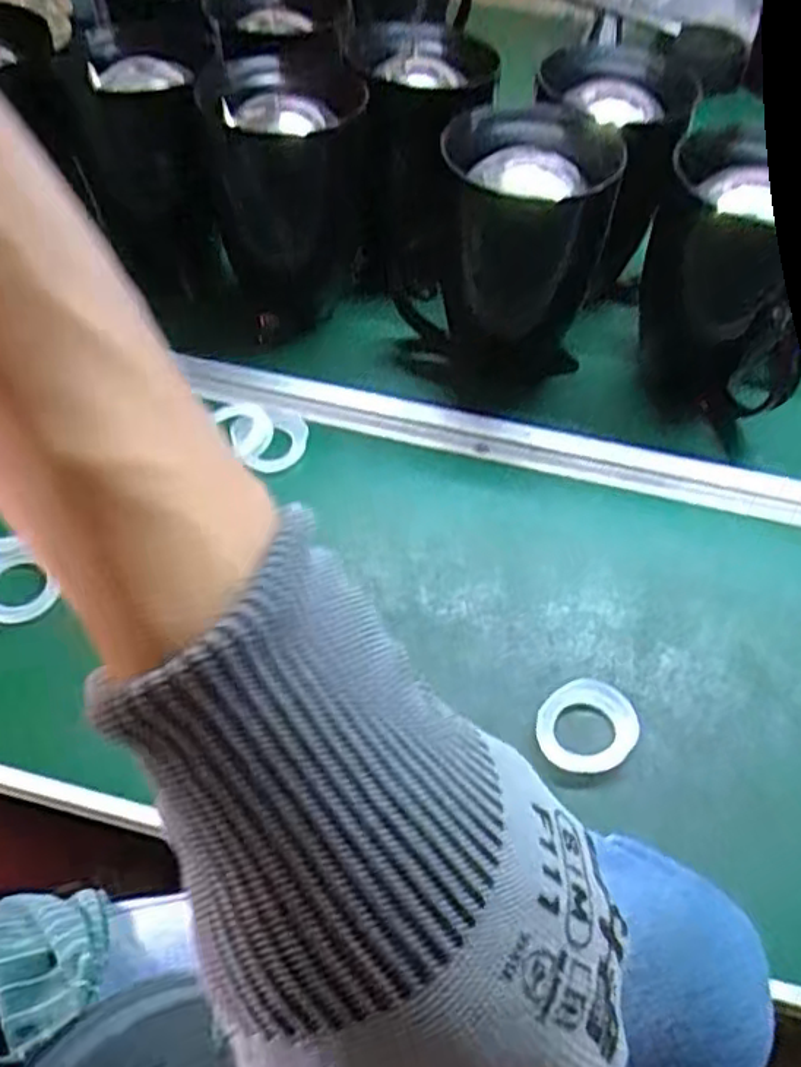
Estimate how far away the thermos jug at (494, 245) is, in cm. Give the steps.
Edges: (537, 103), (473, 375)
True span ≈ 22.6 cm
Apparent span = √((537 - 473)² + (375 - 103)²) = 279 px
Focal length ≈ 850 px
Depth = focal length × true span / apparent span = 850 × 22.6 / 279 = 68.9 cm
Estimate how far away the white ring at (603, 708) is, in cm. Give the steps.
Edges: (534, 727), (640, 727)
True span ≈ 6.5 cm
Apparent span = 640 - 534 = 106 px
Depth = focal length × true span / apparent span = 850 × 6.5 / 106 = 52.1 cm
